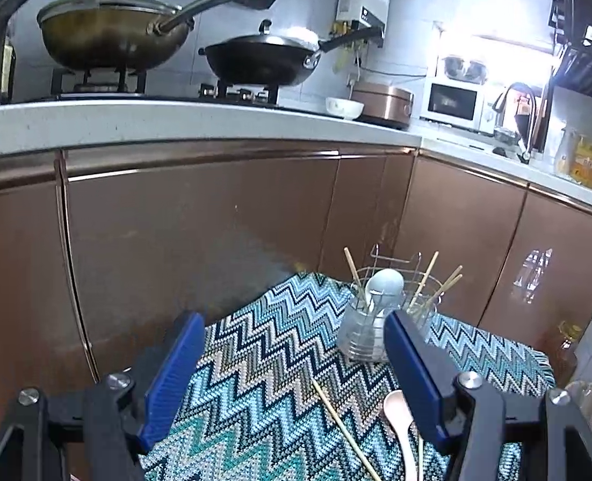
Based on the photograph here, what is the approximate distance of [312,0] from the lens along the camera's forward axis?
1204 mm

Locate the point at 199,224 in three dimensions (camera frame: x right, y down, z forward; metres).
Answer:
(-0.136, -0.023, 0.453)

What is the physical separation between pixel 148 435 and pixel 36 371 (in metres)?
0.39

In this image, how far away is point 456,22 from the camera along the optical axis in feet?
4.44

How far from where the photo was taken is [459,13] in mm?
1321

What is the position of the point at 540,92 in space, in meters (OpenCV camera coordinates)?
(1.243, -0.734, 1.207)

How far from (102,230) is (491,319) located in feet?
4.29

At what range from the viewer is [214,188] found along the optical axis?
45.2 cm

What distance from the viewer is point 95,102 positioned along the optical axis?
0.27 meters

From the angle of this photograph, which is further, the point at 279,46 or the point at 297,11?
the point at 297,11

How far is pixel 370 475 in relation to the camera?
0.30 m

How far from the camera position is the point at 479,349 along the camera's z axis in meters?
0.54

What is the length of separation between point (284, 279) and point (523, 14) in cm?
179.8

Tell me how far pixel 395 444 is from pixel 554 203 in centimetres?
102.1

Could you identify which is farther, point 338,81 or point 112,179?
point 338,81

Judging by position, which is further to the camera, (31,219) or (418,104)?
(418,104)

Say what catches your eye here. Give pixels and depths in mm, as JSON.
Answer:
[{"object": "chopstick", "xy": [348, 435], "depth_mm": 350}, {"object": "holder", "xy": [369, 328], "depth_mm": 464}]

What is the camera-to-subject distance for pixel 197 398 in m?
0.37
